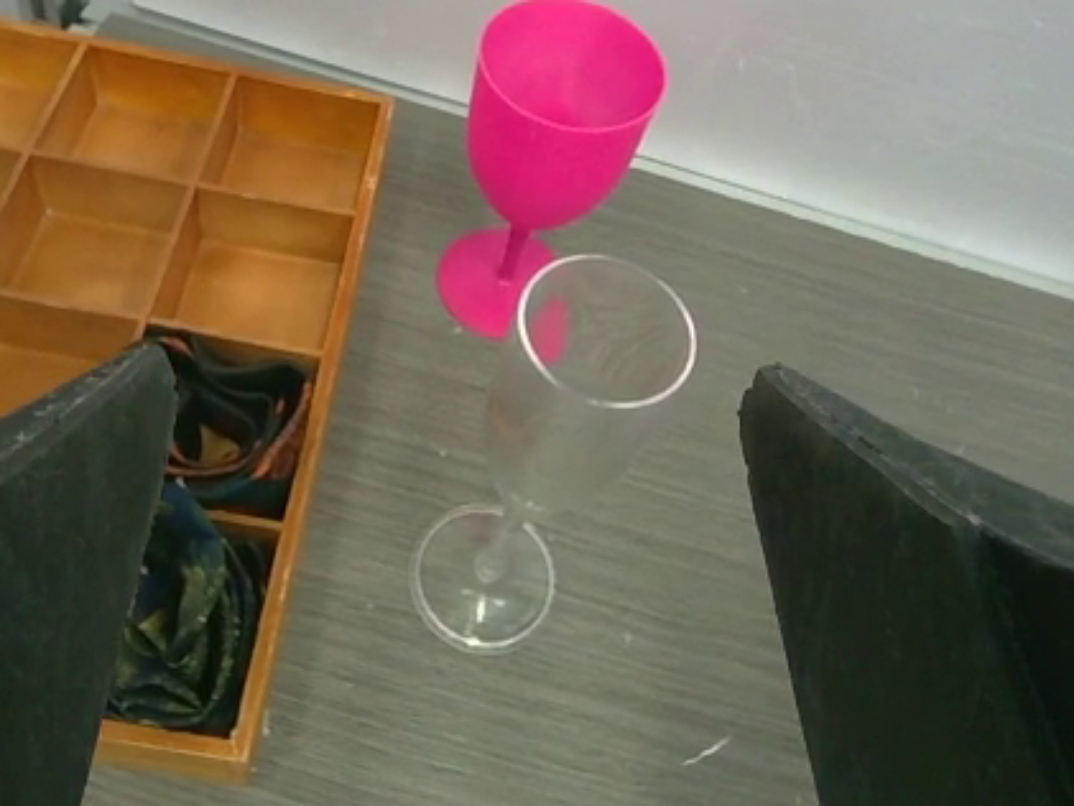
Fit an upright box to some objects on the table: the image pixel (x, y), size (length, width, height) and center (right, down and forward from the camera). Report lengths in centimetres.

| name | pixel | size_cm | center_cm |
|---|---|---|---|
| clear champagne flute | [598, 350] | [6.3, 5.9, 21.1] | [-0.2, 2.8, 38.2] |

